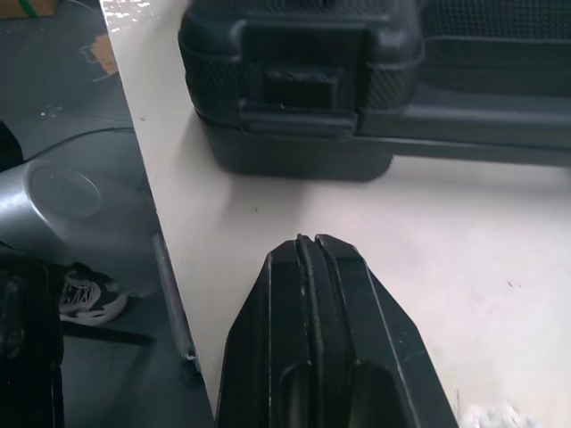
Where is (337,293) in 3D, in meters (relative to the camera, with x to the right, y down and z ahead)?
(0.010, 0.015, 0.066)

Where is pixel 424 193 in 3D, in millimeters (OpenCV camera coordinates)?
(49, -8, 125)

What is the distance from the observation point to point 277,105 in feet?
0.34

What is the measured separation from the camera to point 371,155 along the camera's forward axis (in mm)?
116

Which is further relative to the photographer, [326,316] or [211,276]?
[211,276]

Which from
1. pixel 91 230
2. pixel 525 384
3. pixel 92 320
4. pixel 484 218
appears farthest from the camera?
pixel 92 320

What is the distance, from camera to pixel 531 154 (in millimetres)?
106

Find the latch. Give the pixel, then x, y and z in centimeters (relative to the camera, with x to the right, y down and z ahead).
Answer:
(299, 89), at (0.4, -3.5, 9.9)

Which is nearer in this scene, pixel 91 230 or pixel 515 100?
pixel 515 100

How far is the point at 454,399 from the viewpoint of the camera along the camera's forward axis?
9.1 centimetres

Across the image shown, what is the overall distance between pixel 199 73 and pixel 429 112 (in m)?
0.07

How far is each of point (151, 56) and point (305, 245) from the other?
0.16 meters

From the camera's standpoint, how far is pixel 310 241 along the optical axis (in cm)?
8.4

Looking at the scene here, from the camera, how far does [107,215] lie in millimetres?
301

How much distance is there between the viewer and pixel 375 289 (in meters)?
0.07

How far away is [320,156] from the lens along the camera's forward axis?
0.12m

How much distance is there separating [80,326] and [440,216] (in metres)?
0.74

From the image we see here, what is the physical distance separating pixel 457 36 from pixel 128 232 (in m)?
0.29
